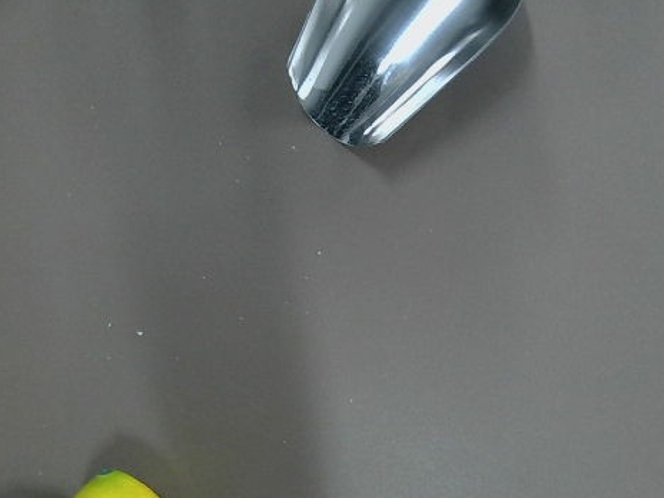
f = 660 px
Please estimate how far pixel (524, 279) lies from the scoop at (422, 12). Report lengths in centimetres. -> Just about 16 centimetres.
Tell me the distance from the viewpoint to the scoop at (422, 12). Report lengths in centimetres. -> That's 36 centimetres.
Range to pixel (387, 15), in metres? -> About 0.36 metres from the camera.
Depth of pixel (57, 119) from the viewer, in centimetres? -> Close to 41 centimetres.
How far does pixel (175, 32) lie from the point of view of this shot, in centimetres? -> I'd say 40 centimetres.
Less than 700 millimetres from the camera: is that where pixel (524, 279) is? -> yes
